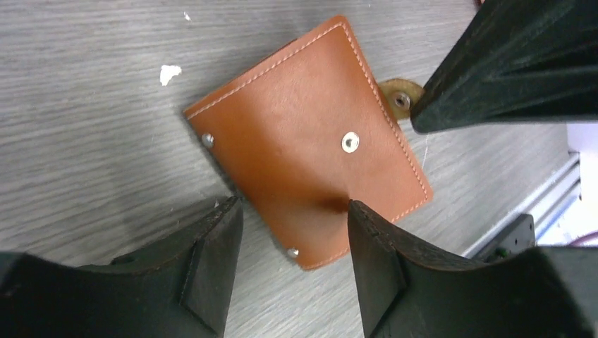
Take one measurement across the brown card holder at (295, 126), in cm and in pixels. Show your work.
Real span: about 8.0 cm
Opposite edges: (244, 194), (387, 104)
Apparent span = sqrt((387 - 244)^2 + (194 - 104)^2) = 169 px
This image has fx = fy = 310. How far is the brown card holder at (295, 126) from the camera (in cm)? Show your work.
Depth = focal length * real span / apparent span = 310 * 8.0 / 169 = 14.7 cm
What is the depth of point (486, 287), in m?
0.046
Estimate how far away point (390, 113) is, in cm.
14.6
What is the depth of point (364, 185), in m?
0.152
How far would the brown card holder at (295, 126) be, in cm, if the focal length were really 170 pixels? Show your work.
Depth = focal length * real span / apparent span = 170 * 8.0 / 169 = 8.0 cm
